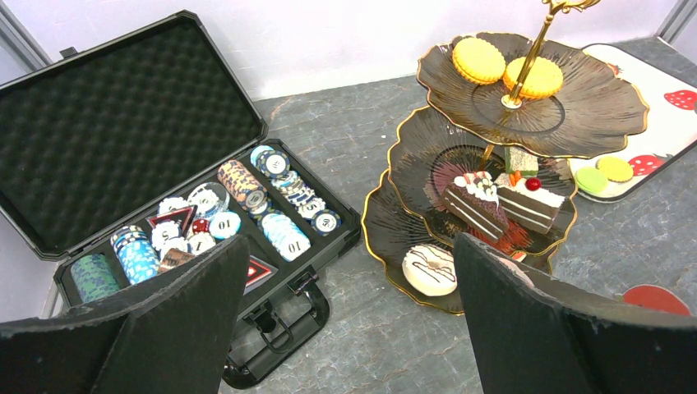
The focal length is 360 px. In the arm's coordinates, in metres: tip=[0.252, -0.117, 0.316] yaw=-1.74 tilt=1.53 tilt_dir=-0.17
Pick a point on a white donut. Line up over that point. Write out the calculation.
White donut: pixel (426, 263)
Spot straight below the gripper: (363, 379)
Error right in the image ≈ 0.080 m
Error up in the image ≈ 0.115 m
Image right, in the arm's axes = (cos(yaw), sin(yaw)) = (cos(-1.74), sin(-1.74)) = (-0.168, -0.986)
Image up, in the arm's axes = (-sin(yaw), cos(yaw)) = (0.986, -0.168)
Move = error right * image right + error up * image up = 0.080 * (-0.168, -0.986) + 0.115 * (0.986, -0.168) = (0.100, -0.098) m
Goal = tip + move = (0.252, -0.117) + (0.100, -0.098) = (0.352, -0.215) m
Distance to move = sqrt(0.100^2 + (-0.098)^2) = 0.140 m
Lined up to begin with (within 0.02 m)? 0.140 >= 0.02, so no
